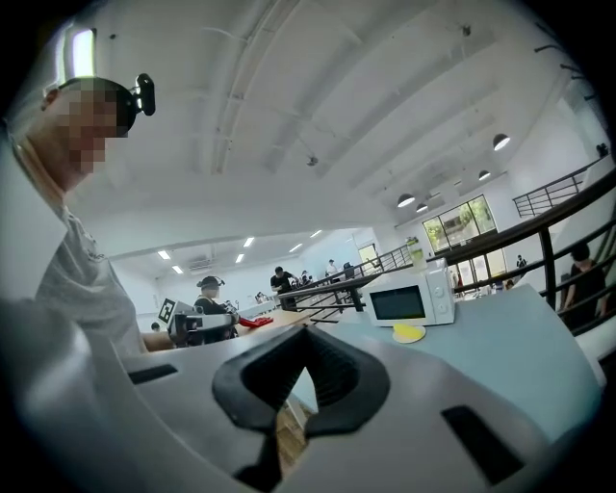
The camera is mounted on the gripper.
The spot at pixel (x=206, y=193) is less than 17 ft from camera, true? Reply YES or NO.
YES.

Find the distance between the plate at pixel (x=409, y=334) and the camera. Measure in feet.
Around 1.7 ft.

Where along the depth axis is the spot at pixel (x=320, y=248), counting from the camera (feet)?
Around 21.6 ft.

Report the depth value at the spot at pixel (x=257, y=195). Measure in feet.
Around 8.9 ft.

The spot at pixel (x=435, y=203) and the spot at pixel (x=414, y=316): which one is nearer to the camera?
The spot at pixel (x=414, y=316).

How far from the camera would you say the spot at pixel (x=263, y=147) is (feet)?
Around 7.7 ft.

